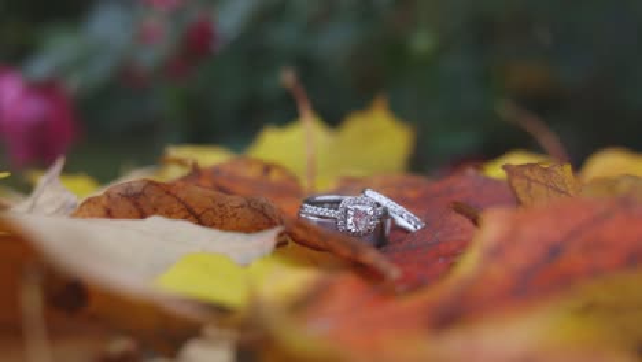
I want to know how far the brown leaf @ (224, 215) is from the camera.
around 28.8 centimeters
Range to the yellow leaf @ (243, 279)?
around 25.4 centimeters
